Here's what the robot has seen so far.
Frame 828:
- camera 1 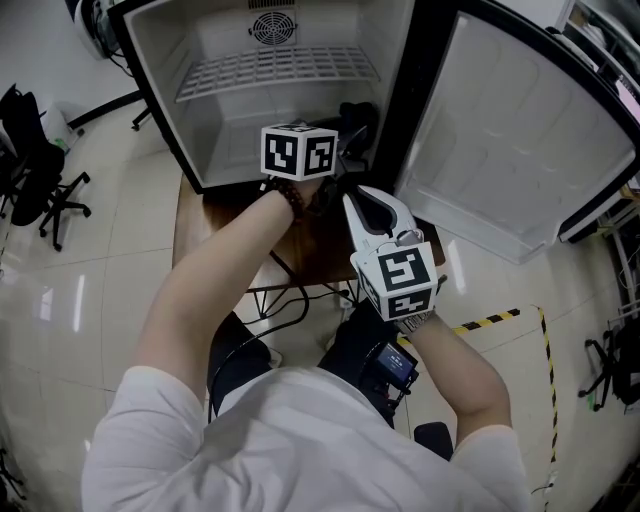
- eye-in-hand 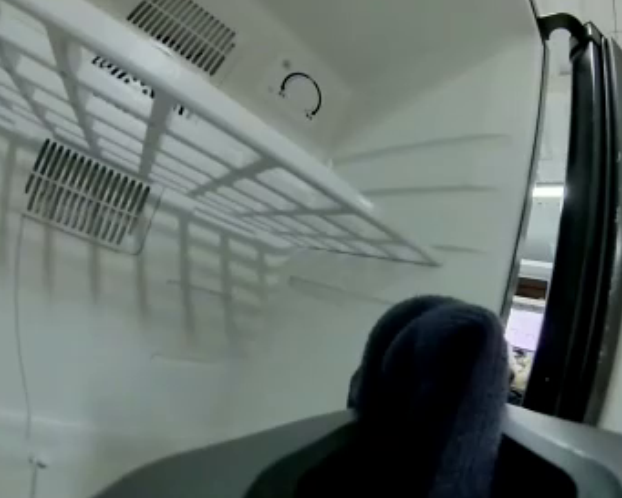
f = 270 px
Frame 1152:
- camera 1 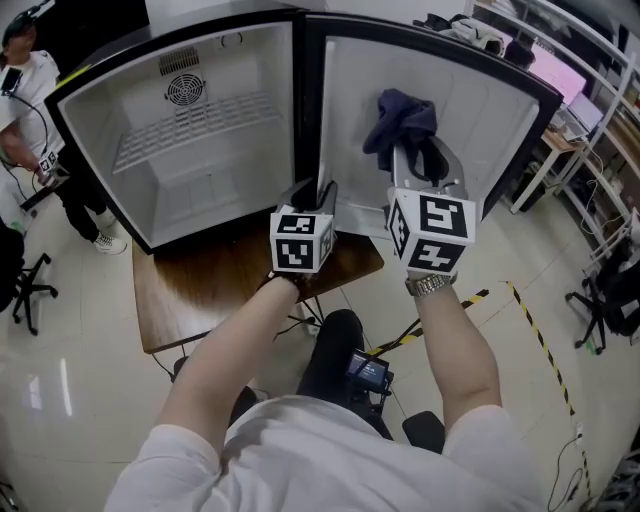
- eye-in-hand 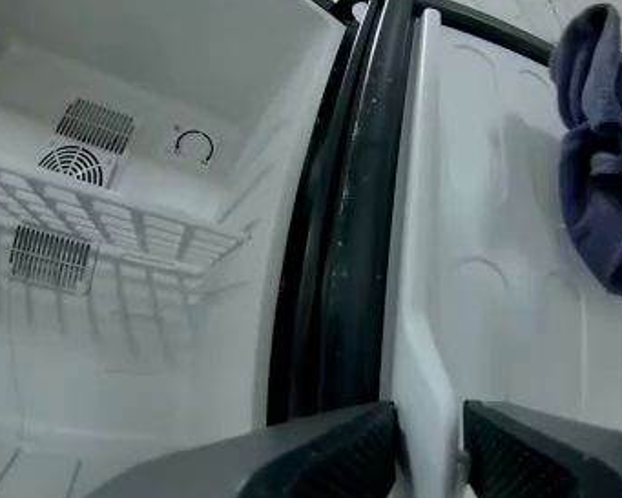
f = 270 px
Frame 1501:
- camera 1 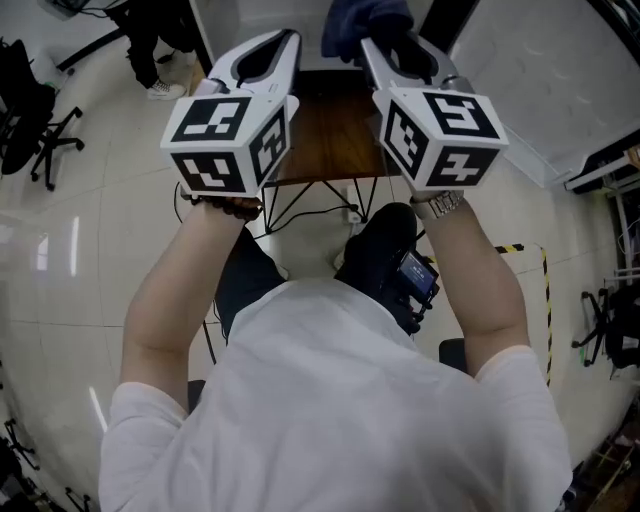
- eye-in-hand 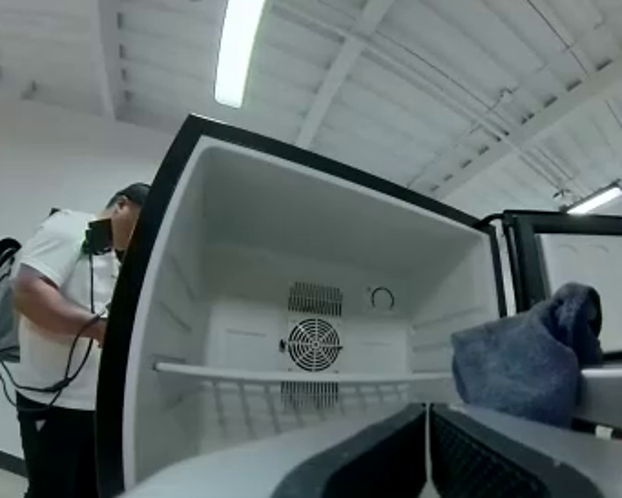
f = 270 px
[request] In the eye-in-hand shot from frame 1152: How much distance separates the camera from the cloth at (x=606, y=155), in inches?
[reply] 3.1 inches.
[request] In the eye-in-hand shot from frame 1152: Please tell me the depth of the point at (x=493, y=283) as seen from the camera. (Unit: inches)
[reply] 4.8 inches.
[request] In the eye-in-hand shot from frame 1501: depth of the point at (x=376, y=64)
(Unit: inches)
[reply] 67.2 inches.
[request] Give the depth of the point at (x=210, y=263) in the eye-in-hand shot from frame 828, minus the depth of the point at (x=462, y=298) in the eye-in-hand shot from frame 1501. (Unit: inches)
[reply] -4.2 inches.
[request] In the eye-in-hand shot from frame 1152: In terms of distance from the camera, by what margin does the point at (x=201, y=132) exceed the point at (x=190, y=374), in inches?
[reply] 2.3 inches.
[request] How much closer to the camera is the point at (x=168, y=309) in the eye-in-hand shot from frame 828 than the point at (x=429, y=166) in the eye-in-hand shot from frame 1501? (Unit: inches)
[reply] 88.1 inches.
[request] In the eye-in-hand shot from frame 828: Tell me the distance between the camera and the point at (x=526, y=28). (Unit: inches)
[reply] 5.3 inches.
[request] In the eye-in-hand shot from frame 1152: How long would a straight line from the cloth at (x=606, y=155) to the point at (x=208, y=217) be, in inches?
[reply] 14.7 inches.
